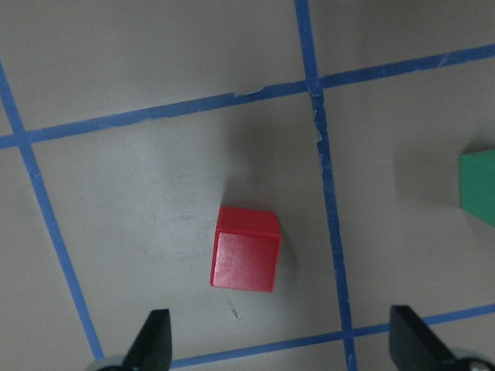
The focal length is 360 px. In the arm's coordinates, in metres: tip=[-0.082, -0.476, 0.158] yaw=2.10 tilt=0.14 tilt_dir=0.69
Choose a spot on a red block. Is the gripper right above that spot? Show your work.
Red block: at (248, 236)
Spot straight below the gripper: (262, 222)
Gap right in the image ≈ -0.011 m
Gap up in the image ≈ -0.004 m
Image right, in the arm's axes = (cos(yaw), sin(yaw)) = (cos(2.10), sin(2.10)) = (-0.505, 0.863)
Image up, in the arm's axes = (-sin(yaw), cos(yaw)) = (-0.863, -0.505)
Move = gap right × image right + gap up × image up = -0.011 × (-0.505, 0.863) + (-0.004) × (-0.863, -0.505) = (0.009, -0.007) m
Goal = tip + move = (-0.082, -0.476) + (0.009, -0.007) = (-0.073, -0.483) m
Distance to move = √(0.009² + (-0.007)²) = 0.011 m
Lined up (within 0.02 m)? 0.011 < 0.02, so yes
